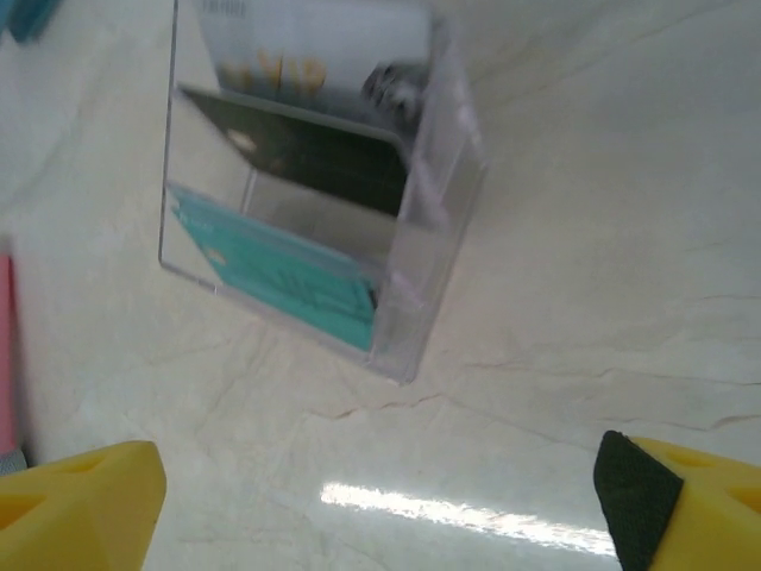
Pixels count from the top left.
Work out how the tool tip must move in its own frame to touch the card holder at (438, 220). right by 20 mm / up by 20 mm / forward by 92 mm
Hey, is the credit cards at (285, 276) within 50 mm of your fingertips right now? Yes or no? no
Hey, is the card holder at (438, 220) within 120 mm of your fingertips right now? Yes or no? yes
